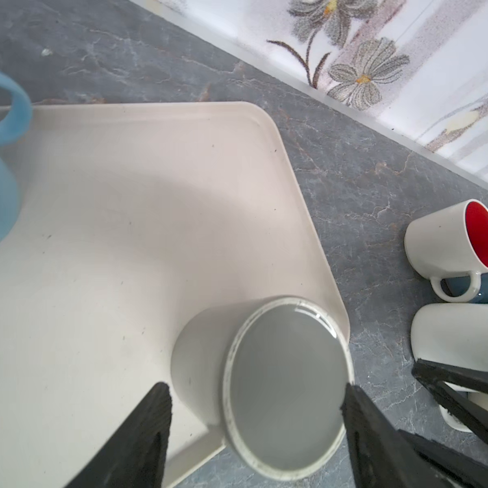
1. If the gripper's fingertips are the origin and the axes are the camera's (x right, y down, z forward), what are the handle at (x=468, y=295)'s coordinates in mm?
(248, 10, 228)
2. If the gripper's fingertips are the origin and the axes are the camera's (x right, y down, z forward), what are the white mug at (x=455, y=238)'s coordinates in mm?
(228, -54, 223)
